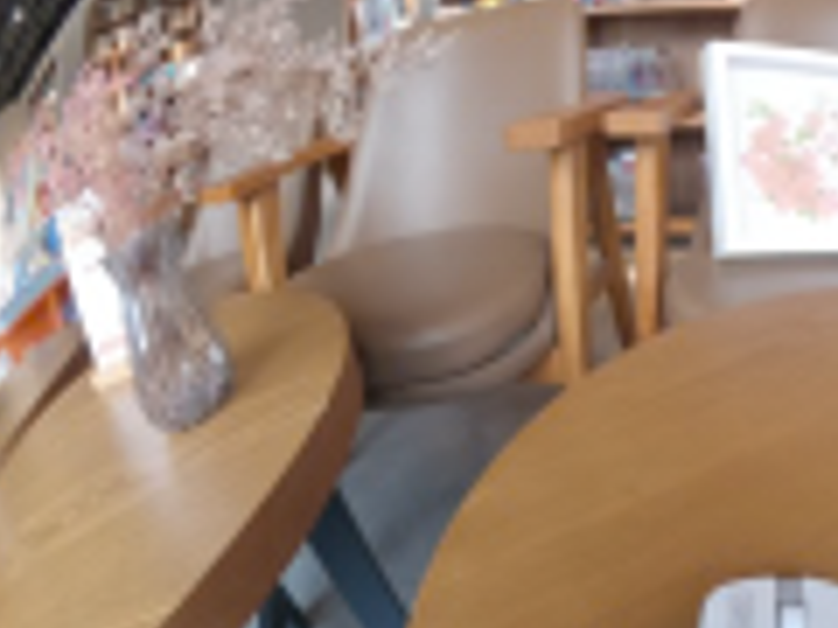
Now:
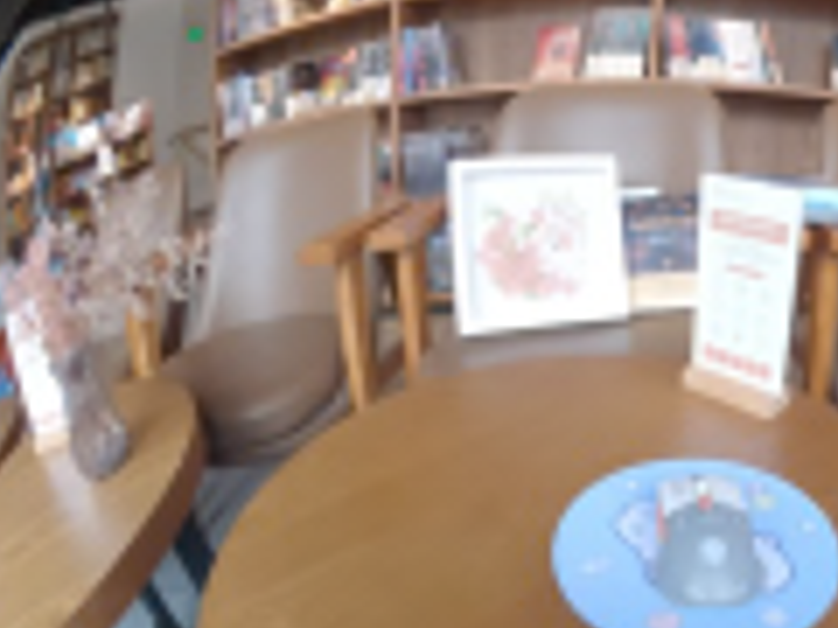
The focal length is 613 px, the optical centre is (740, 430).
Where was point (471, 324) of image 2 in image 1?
[735, 240]
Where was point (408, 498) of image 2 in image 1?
[817, 487]
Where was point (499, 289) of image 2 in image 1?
[768, 202]
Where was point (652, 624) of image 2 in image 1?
out of view
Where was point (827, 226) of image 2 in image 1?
out of view
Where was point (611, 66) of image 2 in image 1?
out of view
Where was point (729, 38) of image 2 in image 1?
out of view
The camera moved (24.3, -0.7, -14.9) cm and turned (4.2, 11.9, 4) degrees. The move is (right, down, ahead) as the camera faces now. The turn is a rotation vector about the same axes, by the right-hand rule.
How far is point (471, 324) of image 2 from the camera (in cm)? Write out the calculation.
Same point in image 1: (735, 240)
Lens distortion: too large to triangulate
Depth by eye ~ 87.5 cm
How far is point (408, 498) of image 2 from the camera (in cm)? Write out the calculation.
Same point in image 1: (817, 487)
Lens distortion: too large to triangulate
Depth by eye ~ 43.4 cm
